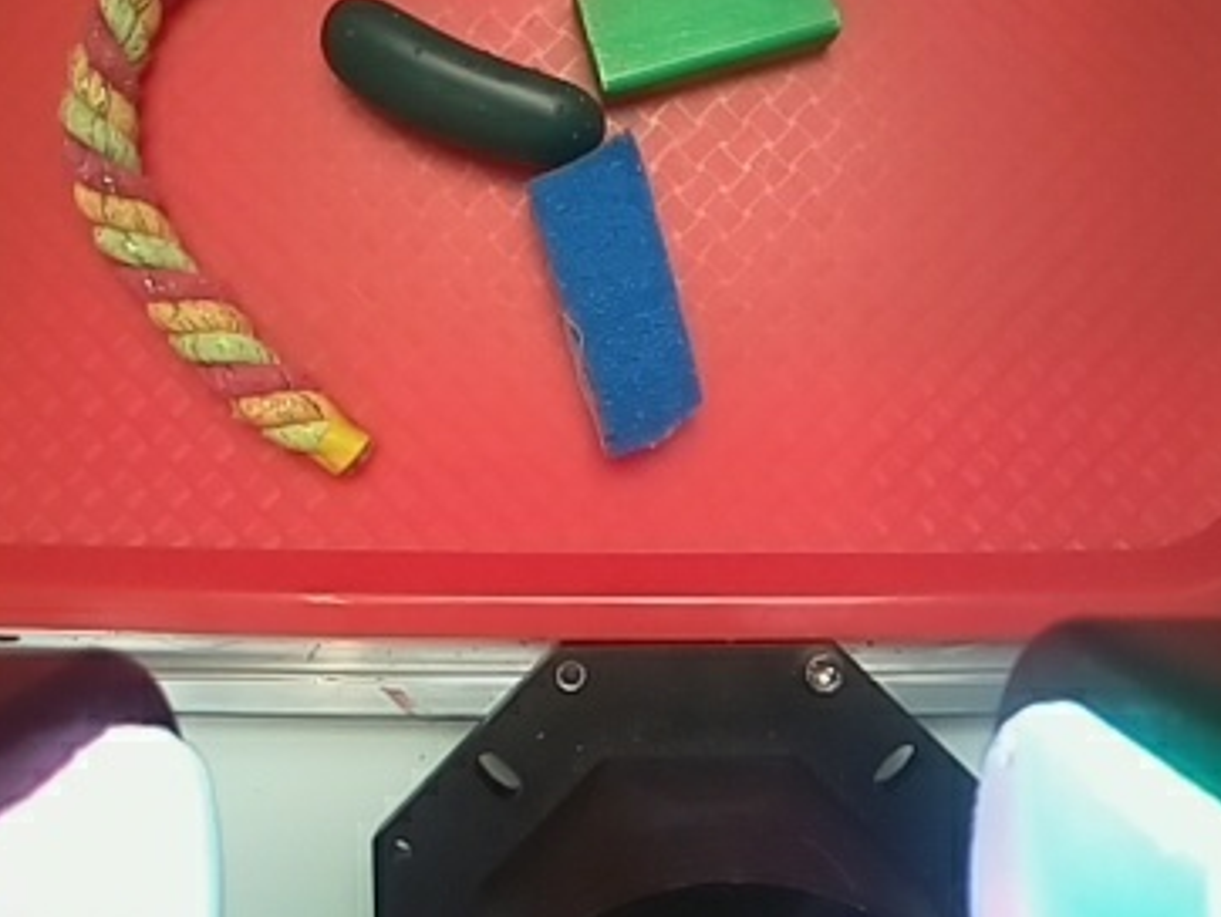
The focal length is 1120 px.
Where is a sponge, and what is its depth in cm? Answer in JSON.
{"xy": [618, 291], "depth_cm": 25.9}
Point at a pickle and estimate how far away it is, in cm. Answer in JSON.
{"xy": [453, 79], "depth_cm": 26.0}
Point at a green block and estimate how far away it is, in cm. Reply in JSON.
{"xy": [703, 8], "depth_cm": 26.8}
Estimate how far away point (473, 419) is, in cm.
27.9
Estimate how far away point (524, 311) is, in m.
0.280
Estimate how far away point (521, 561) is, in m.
0.275
